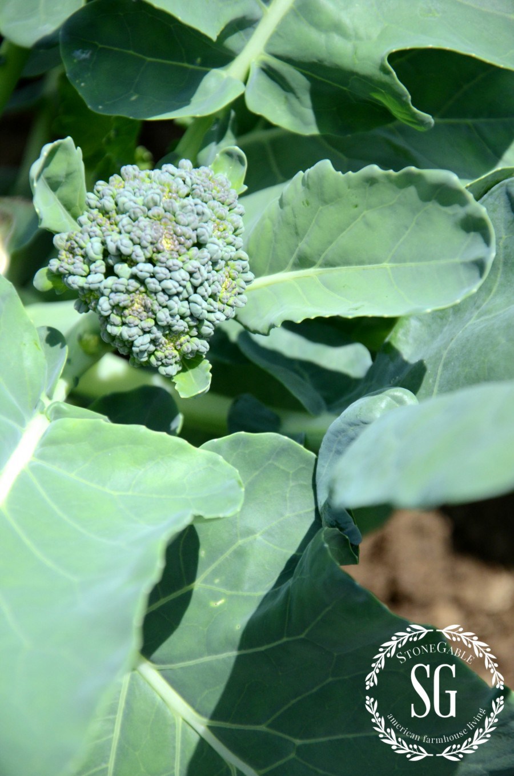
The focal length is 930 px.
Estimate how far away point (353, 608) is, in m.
0.309
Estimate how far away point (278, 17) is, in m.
0.370
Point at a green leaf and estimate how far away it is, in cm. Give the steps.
Pixel: (365, 245)
Edges: (251, 266), (490, 226)
Apparent size = √((490 − 251)² + (266 − 226)²) = 242 px
Real size ≈ 8.5 cm
Depth = focal length × real size / apparent size = 930 × 8.5 / 242 = 32.7 cm
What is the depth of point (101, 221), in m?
0.322
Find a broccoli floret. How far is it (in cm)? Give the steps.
Pixel: (157, 261)
Edges: (145, 364), (170, 165)
Apparent size = √((170 − 145)² + (364 − 165)²) = 201 px
Real size ≈ 7.0 cm
Depth = focal length × real size / apparent size = 930 × 7.0 / 201 = 32.4 cm
